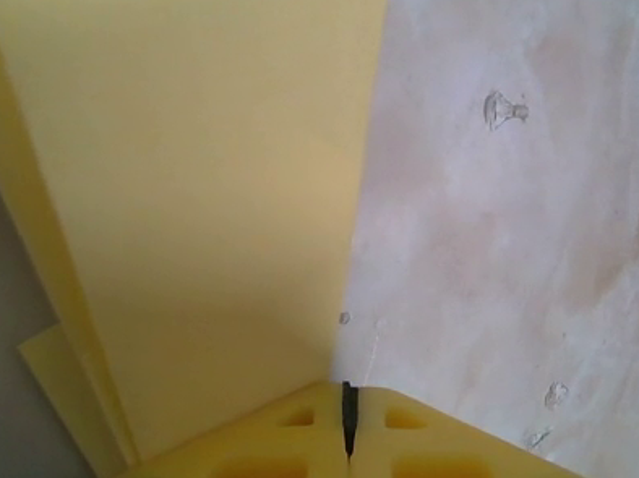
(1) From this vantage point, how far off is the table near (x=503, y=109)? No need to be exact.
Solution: 11 cm
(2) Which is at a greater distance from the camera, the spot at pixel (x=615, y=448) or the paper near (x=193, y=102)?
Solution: the spot at pixel (x=615, y=448)
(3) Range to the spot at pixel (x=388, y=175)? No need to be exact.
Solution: 10 cm
